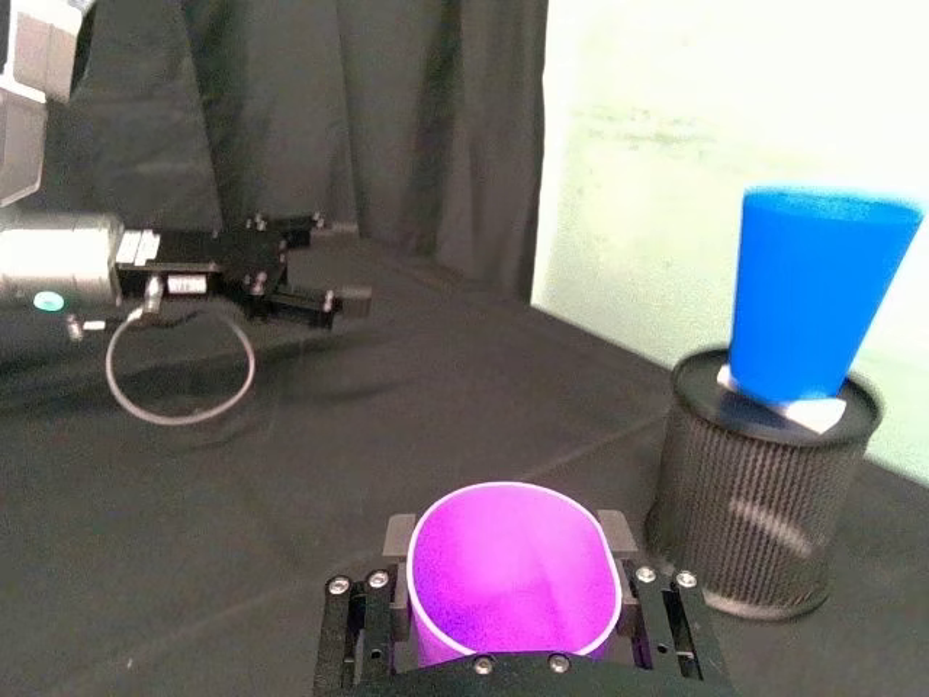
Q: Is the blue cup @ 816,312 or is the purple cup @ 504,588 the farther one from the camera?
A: The blue cup, I'd say.
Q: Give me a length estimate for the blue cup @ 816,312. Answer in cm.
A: I'd put the blue cup @ 816,312 at 9.1 cm.
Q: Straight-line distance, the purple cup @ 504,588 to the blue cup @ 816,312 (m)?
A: Straight line: 0.157 m.
